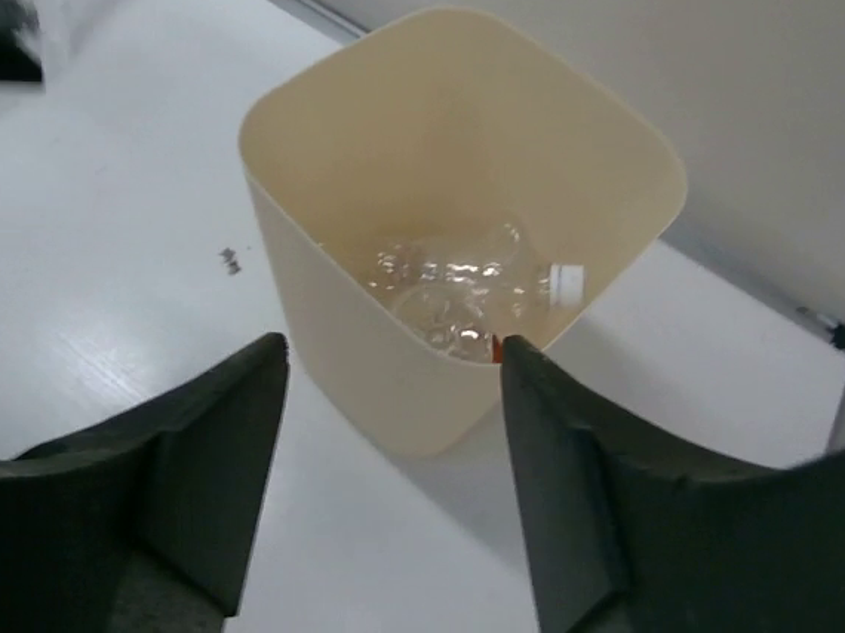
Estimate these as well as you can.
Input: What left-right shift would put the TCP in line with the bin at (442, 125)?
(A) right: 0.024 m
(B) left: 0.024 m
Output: A
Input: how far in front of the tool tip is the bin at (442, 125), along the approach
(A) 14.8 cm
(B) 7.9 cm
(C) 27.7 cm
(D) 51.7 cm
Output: C
